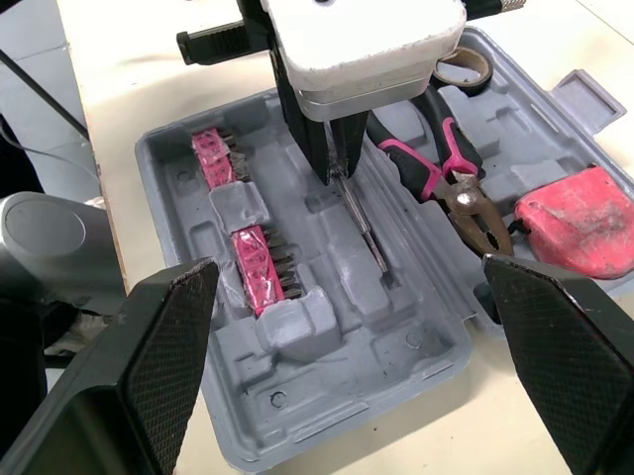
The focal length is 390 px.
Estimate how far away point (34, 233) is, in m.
0.307
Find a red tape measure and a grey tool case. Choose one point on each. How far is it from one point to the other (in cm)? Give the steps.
Red tape measure: at (580, 217), depth ≈ 19.1 cm
Grey tool case: at (337, 397), depth ≈ 17.3 cm
Difference across the image ≈ 14.7 cm
Depth difference = 19.1 - 17.3 = 1.8 cm
Distance = sqrt(difference across the image^2 + depth difference^2) = sqrt(14.7^2 + 1.8^2) = 14.8 cm
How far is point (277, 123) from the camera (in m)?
0.245
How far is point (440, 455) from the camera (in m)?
0.167
